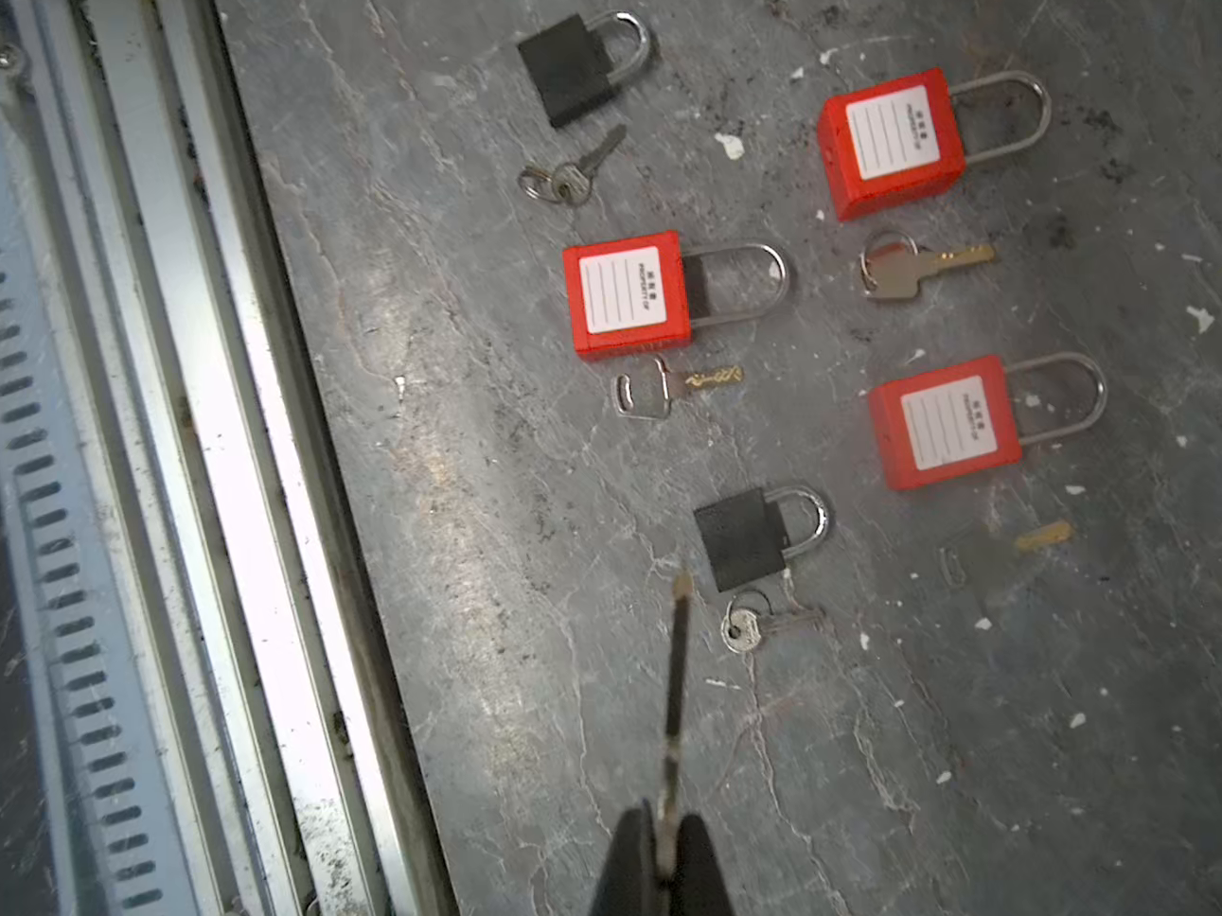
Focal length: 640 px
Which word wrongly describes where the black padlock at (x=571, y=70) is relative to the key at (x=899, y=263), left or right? right
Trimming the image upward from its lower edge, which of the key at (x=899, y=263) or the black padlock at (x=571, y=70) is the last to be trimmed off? the black padlock
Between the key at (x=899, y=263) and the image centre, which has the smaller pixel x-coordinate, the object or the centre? the centre
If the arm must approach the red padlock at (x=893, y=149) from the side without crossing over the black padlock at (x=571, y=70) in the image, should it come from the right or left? right
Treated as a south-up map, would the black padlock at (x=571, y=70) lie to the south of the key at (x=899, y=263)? yes
